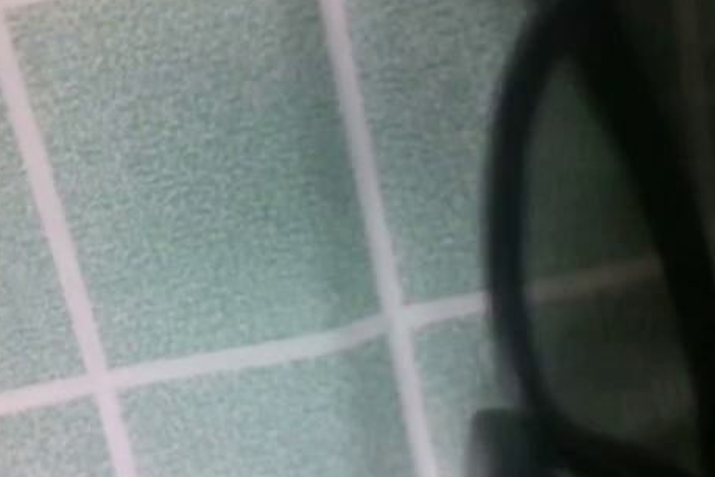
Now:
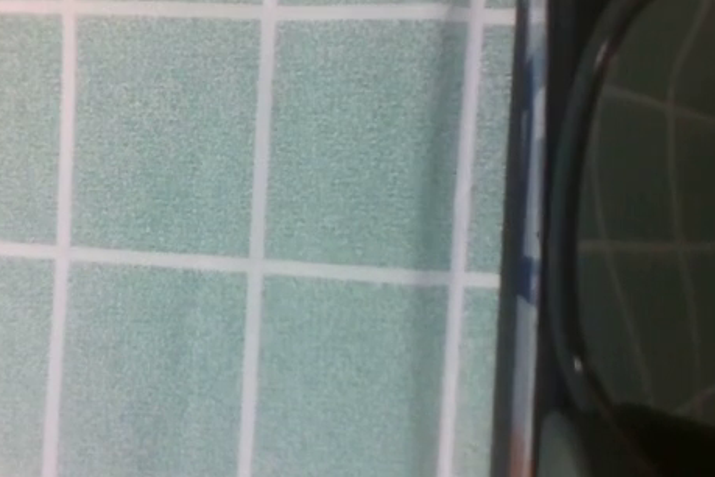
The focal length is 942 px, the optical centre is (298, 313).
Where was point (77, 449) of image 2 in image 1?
out of view
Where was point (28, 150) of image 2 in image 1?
out of view
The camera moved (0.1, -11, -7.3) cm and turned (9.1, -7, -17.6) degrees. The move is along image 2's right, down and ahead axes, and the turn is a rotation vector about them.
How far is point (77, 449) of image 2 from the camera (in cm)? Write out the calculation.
Same point in image 1: out of view, so can't triangulate
Depth ≈ 18.9 cm
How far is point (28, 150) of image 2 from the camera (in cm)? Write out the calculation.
Same point in image 1: out of view, so can't triangulate
Depth ≈ 18.7 cm
